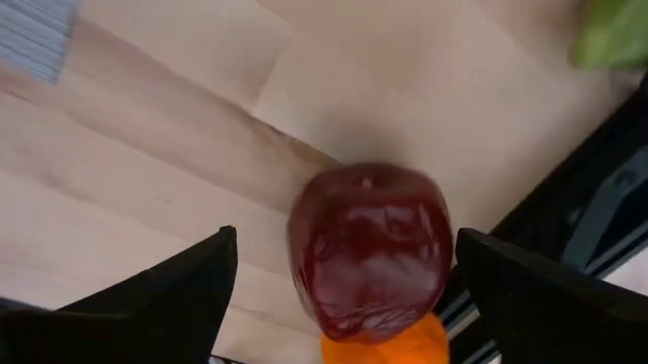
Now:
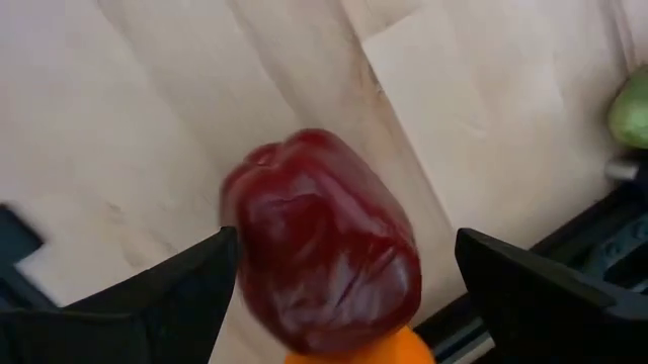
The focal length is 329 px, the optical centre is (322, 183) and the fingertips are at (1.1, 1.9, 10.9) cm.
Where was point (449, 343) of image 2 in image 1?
[452, 309]
